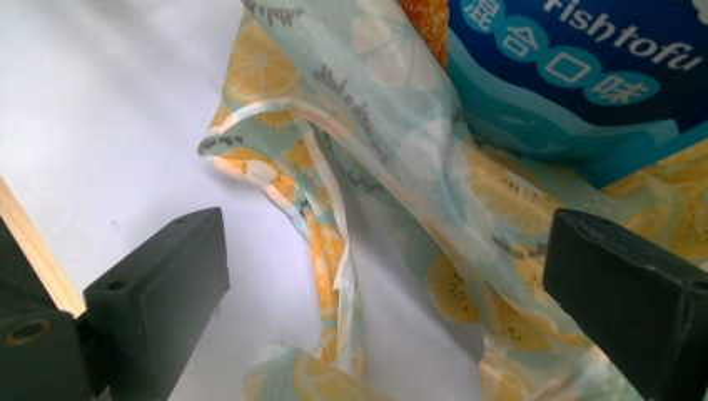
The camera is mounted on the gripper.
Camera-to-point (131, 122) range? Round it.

22cm.

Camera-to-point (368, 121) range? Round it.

12cm.

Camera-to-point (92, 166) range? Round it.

21cm.

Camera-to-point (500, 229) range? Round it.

12cm.

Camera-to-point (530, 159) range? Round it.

15cm.

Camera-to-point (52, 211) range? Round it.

21cm.

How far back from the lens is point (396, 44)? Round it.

12cm.

